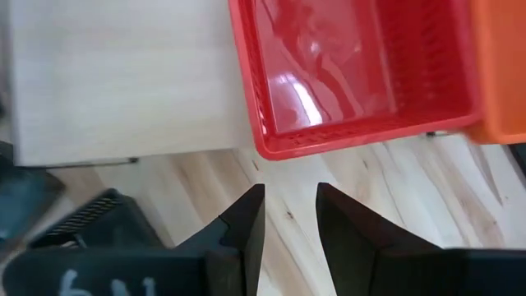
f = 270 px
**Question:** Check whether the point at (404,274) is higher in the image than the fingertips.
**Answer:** No.

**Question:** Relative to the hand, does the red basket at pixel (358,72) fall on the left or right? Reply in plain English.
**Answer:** To line up with the red basket at pixel (358,72), the gripper must shift right.

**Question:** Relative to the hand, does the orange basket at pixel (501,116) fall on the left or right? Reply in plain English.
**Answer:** To line up with the orange basket at pixel (501,116), the gripper must shift right.

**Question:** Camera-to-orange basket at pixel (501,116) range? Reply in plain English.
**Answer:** The orange basket at pixel (501,116) appears at a camera distance of 0.15 m.

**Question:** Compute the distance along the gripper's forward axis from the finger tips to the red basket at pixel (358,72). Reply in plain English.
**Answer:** The approach-axis offset between the TCP and the red basket at pixel (358,72) is 0.11 m.

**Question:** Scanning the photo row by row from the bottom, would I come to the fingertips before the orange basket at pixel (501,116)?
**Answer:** Yes.

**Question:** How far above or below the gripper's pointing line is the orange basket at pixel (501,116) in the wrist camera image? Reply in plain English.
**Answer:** The up/down move of the end effector in its own frame that lines it up with the orange basket at pixel (501,116) is 0.02 m up.

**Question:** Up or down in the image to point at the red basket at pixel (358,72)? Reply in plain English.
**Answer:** From the wrist cam's viewpoint, getting the tool on the red basket at pixel (358,72) means going up.

